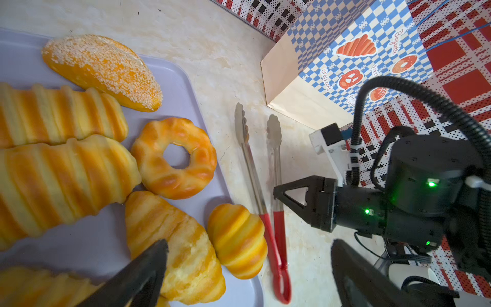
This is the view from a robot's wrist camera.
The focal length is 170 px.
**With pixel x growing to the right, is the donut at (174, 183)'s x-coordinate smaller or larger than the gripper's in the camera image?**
smaller

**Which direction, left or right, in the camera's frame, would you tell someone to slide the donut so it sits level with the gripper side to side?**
right

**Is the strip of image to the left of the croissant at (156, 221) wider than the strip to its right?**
no

